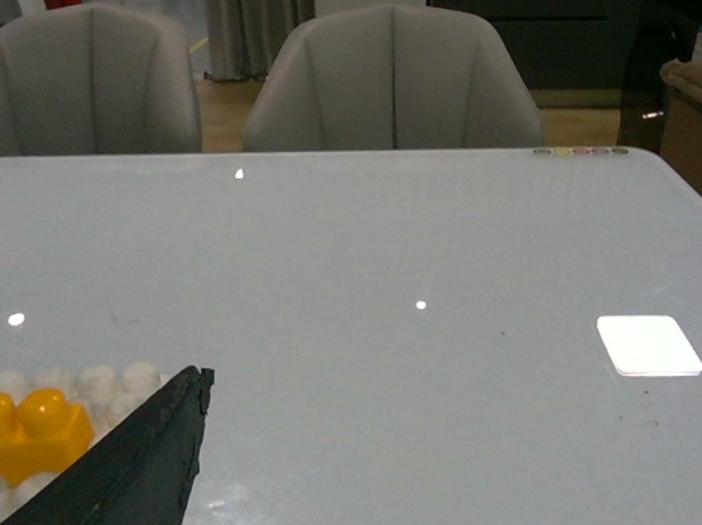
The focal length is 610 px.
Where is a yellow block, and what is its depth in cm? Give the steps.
Position in the image: (23, 434)
Endpoints: (23, 399), (29, 476)
Span in the image = √((29 - 23)² + (476 - 399)²) = 77 px
Physical span ≈ 4.7 cm
Distance = focal length · physical span / span in the image = 610 · 4.7 / 77 = 37.2 cm
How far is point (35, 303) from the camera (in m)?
0.581
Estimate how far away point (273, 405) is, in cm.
45.8
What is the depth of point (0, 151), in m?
1.047
